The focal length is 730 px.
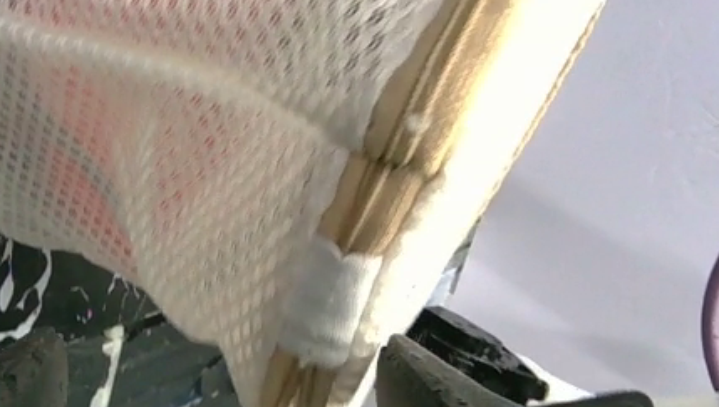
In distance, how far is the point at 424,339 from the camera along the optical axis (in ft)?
1.578

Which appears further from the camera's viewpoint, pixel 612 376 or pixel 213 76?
pixel 612 376

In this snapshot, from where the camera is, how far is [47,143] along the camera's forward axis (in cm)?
16.5

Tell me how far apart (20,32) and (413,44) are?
0.302 ft

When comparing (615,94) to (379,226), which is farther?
(615,94)

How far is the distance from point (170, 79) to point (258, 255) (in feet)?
0.126

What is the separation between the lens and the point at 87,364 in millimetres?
322

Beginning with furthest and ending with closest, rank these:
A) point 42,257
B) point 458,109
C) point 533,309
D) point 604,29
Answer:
point 533,309, point 604,29, point 42,257, point 458,109

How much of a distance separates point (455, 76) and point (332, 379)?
5.7 cm

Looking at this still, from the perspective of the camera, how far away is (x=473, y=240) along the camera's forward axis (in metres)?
0.774

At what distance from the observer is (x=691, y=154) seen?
675 mm

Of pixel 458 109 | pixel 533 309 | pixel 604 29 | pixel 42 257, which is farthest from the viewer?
pixel 533 309

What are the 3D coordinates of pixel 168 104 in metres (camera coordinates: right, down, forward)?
(-0.037, -0.019, 0.138)

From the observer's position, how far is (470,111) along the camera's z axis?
0.119 m

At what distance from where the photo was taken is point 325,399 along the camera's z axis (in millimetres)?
135

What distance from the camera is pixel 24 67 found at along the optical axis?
15.7cm

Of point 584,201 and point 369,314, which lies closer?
point 369,314

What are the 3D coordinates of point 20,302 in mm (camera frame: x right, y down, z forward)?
(-136, 39, 272)

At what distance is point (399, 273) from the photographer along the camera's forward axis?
12.6 cm

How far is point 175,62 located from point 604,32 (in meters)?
0.622

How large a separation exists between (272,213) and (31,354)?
49 millimetres

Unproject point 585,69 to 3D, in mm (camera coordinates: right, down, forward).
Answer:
(198, -118, 706)
